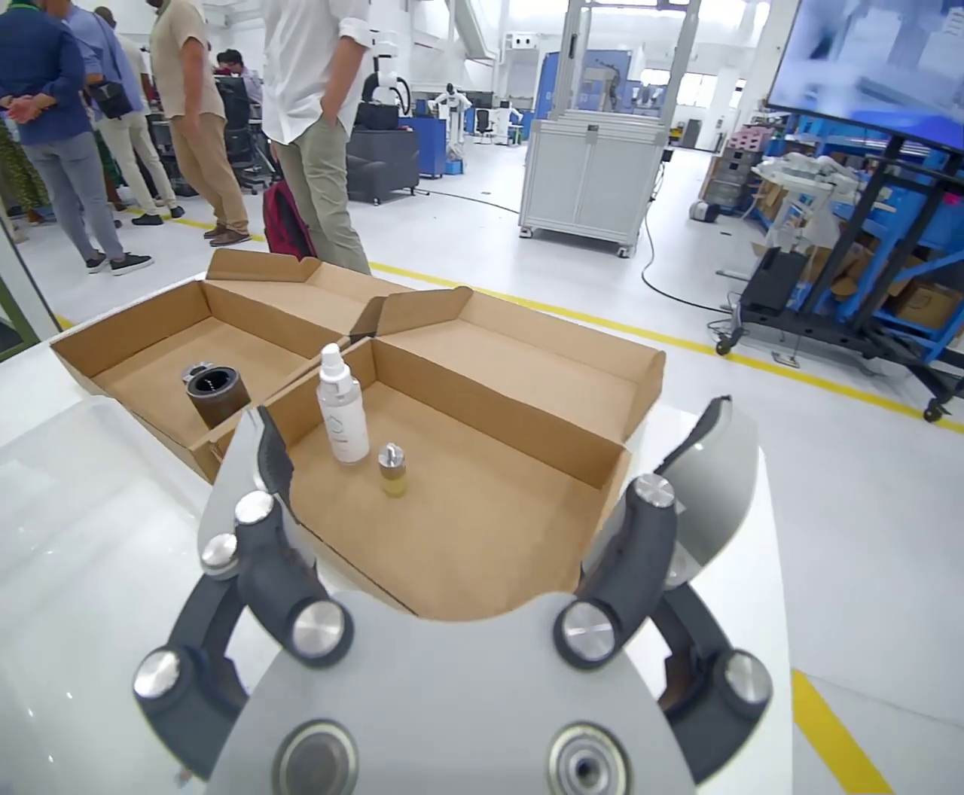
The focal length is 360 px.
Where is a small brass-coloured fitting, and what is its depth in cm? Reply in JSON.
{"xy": [392, 470], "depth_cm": 33.8}
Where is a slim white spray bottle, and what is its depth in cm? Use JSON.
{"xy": [344, 419], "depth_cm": 34.2}
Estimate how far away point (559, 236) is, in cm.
298.8
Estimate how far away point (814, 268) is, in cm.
176.5
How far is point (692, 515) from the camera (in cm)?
8.5
